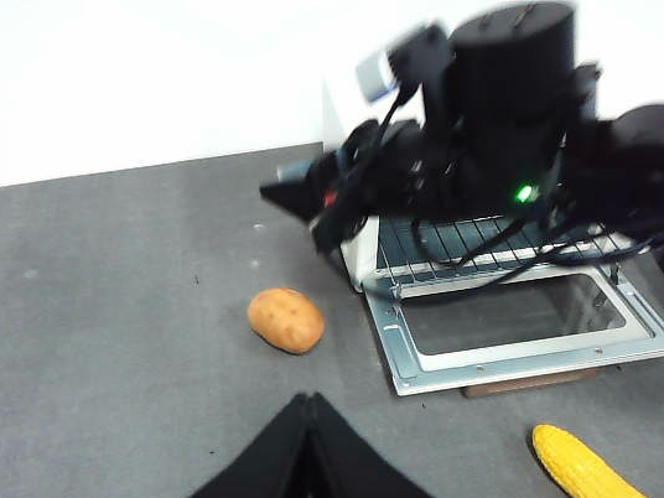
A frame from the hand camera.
Q1. Looking down the gripper's axis, how far ahead of the tips is the corn? Use a full sentence.
A1. Along the gripper's pointing direction, the corn lies ahead of the fingertips by 29.2 centimeters.

Q2. What horizontal-and-vertical displacement aligns the gripper with the corn? Use a full sentence.
A2. In the plane at right angles to the fingers, the tool must move to align with the corn by 23.5 centimeters right and 24.0 centimeters down.

